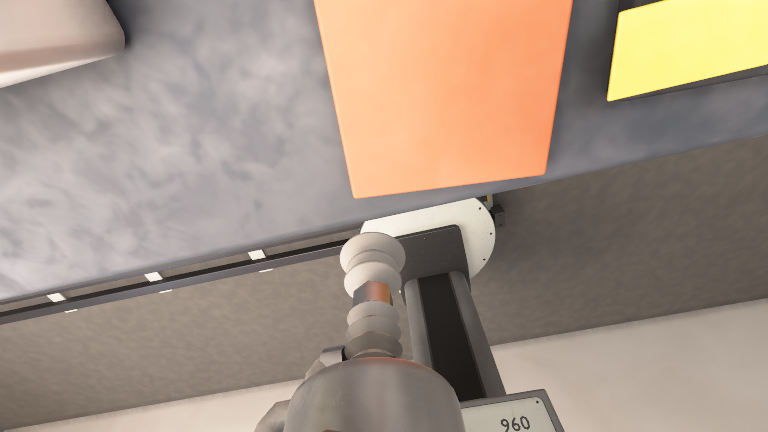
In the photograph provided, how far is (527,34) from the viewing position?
197mm

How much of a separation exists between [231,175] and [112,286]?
1.585 metres

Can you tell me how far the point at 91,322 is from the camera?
151.4cm

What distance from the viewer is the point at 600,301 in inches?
61.78

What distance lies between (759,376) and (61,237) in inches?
87.27

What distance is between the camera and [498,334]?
1675mm

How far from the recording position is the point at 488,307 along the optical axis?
1.562 metres

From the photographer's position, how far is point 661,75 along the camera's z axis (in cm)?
19.9

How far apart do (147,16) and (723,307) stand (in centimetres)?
238.3

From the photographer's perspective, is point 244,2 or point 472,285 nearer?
point 244,2

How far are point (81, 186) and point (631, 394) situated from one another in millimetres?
1902

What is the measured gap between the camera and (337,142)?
247 millimetres

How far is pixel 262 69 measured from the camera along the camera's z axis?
21.8 cm

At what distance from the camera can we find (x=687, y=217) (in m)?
1.318

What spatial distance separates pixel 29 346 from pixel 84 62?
7.257 feet

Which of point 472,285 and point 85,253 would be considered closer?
point 85,253

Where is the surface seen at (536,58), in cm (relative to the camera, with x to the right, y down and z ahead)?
(9.6, -9.9, 20.4)

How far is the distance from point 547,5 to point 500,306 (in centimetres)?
155.2

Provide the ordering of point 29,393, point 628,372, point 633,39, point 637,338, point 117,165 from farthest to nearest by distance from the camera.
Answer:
point 29,393, point 637,338, point 628,372, point 117,165, point 633,39

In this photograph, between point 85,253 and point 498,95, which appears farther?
point 85,253

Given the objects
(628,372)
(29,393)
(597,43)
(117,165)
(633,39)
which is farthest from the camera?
(29,393)

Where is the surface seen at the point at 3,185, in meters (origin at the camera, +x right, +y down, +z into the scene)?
(-0.299, -0.024, 0.256)

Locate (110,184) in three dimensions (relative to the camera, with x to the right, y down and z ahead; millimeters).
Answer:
(-218, -25, 259)
